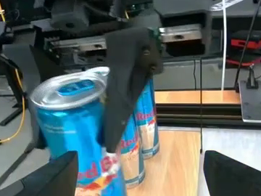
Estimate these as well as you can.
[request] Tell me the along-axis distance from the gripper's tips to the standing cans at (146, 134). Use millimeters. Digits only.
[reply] 228
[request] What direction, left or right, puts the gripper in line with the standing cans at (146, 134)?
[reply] right
